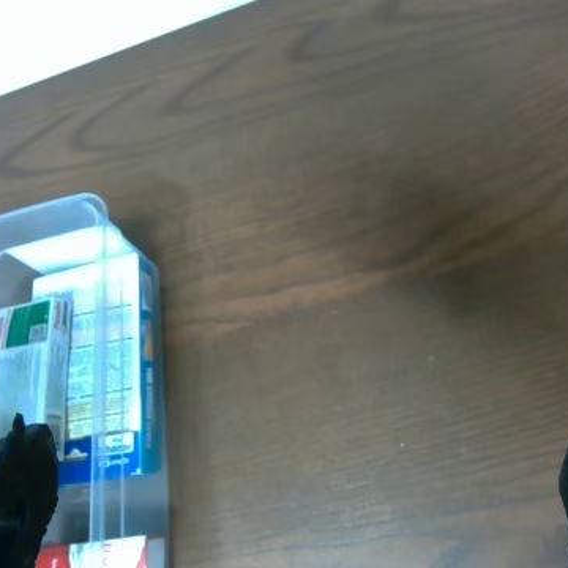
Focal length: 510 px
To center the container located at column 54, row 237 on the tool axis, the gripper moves 197 millimetres left and 60 millimetres down.
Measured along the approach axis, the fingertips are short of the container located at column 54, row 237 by 297 millimetres.
